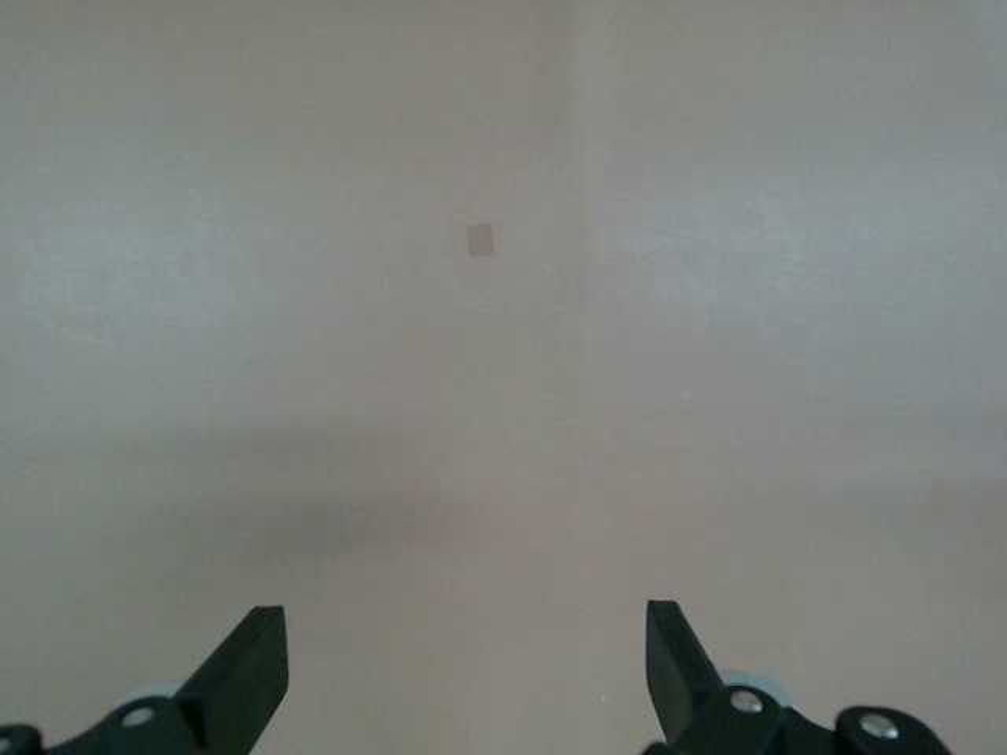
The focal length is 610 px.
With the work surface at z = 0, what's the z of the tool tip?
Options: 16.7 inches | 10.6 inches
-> 16.7 inches
